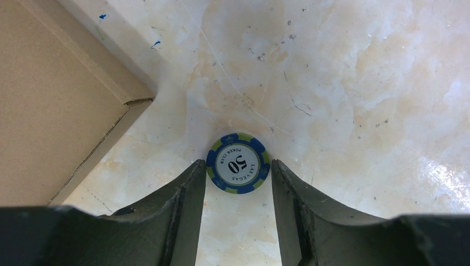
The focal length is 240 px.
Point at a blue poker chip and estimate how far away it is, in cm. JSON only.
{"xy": [239, 162], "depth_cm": 14.9}
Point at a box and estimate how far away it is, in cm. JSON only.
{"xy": [73, 99], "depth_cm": 14.6}
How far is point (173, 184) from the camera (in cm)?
9.9
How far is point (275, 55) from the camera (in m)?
0.138
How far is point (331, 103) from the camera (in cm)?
14.3
